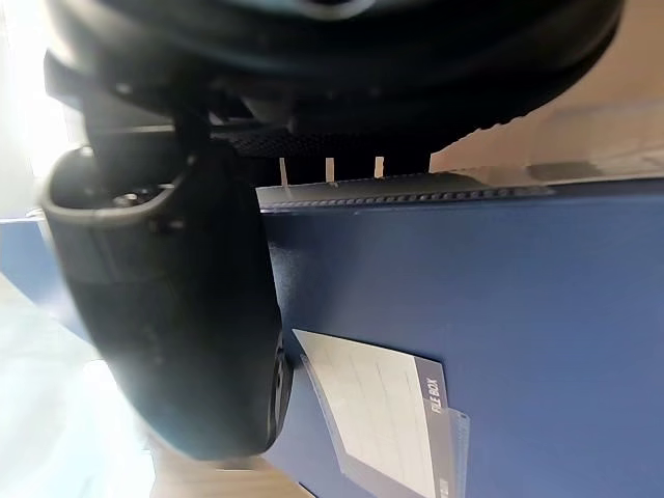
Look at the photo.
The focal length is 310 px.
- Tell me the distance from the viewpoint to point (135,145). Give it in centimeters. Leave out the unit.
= 5
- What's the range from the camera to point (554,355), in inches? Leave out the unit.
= 2
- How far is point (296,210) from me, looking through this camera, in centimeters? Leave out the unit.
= 7
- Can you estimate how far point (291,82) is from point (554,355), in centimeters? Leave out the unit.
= 6
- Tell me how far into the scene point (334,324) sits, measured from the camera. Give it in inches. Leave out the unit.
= 3
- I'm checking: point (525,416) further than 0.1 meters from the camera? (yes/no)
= No
